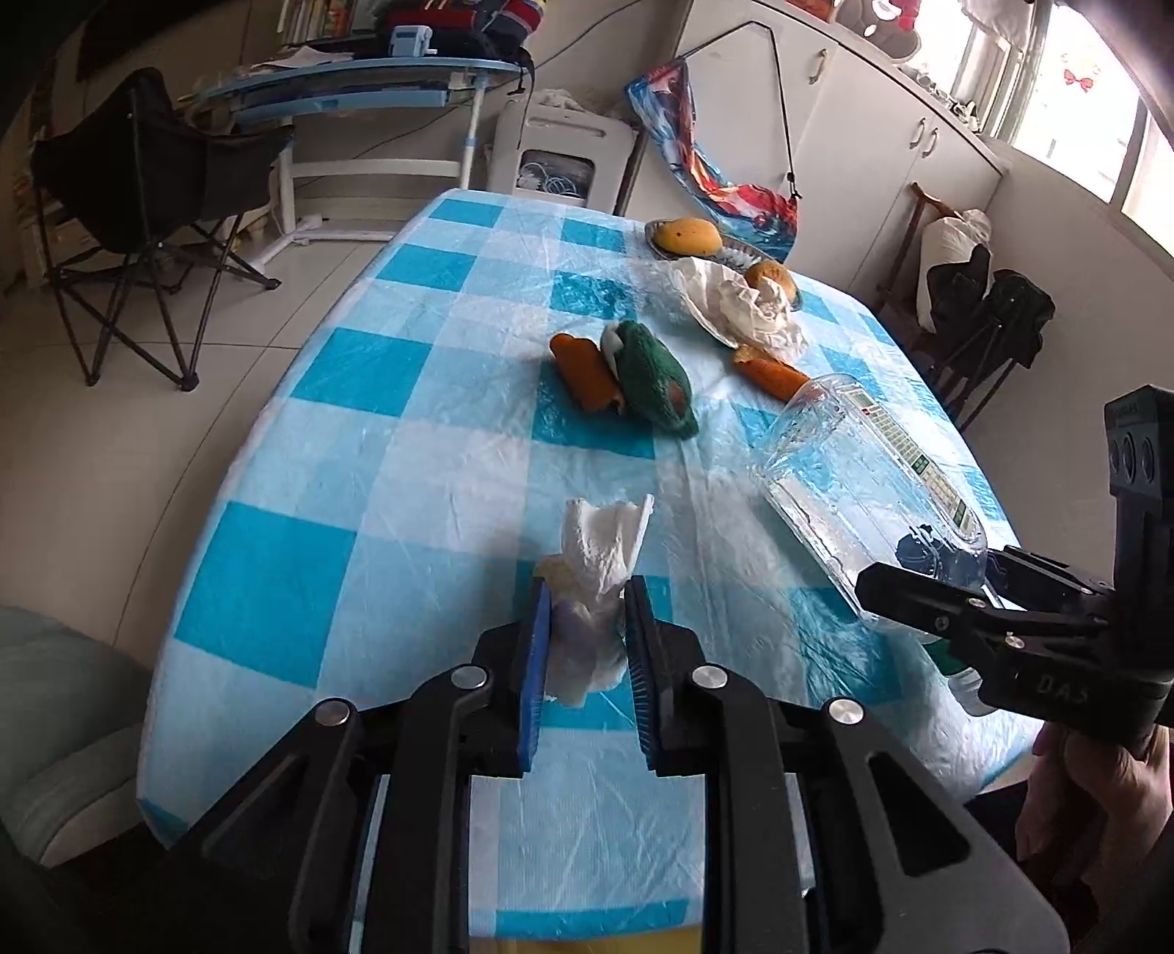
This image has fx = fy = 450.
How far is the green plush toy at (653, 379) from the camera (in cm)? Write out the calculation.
Actual span ≈ 2.7 cm
Edges: (624, 394), (680, 366)
Span in the image = √((680 - 624)² + (394 - 366)²) = 63 px
Depth = focal length × actual span / span in the image = 450 × 2.7 / 63 = 19.3 cm
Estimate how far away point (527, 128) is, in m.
0.885
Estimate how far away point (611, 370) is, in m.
0.197
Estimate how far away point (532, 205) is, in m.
0.364
